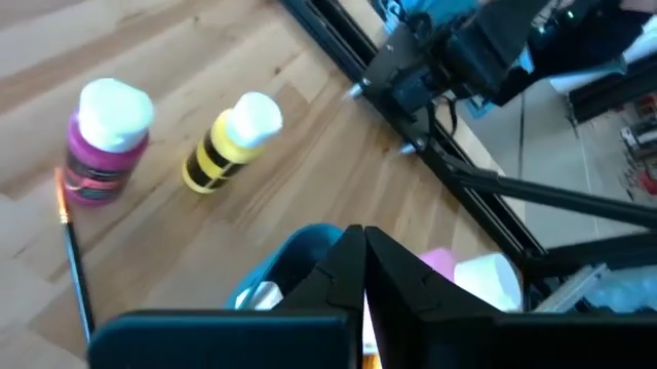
Q1. will need to grip the yellow bottle near (247, 123), how wide is it
(in mm)
A1. approx. 31 millimeters

Q2. How far off is the magenta bottle near (110, 122) from whoever took this picture? (in mm)
A2. approx. 141 millimeters

Q3. Give me the depth of the yellow bottle near (247, 123). (in mm)
A3. approx. 188 millimeters

